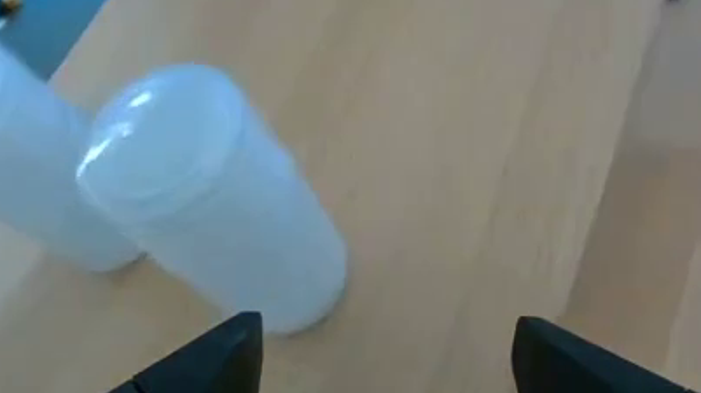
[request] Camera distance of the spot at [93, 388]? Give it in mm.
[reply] 144 mm
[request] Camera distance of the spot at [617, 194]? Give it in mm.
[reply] 285 mm
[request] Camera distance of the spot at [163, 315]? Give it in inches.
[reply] 5.9 in
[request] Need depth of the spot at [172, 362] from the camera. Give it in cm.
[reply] 7.9 cm
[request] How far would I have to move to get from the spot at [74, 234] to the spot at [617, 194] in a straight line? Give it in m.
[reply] 0.249 m
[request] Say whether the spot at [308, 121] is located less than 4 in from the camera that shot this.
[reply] Nope
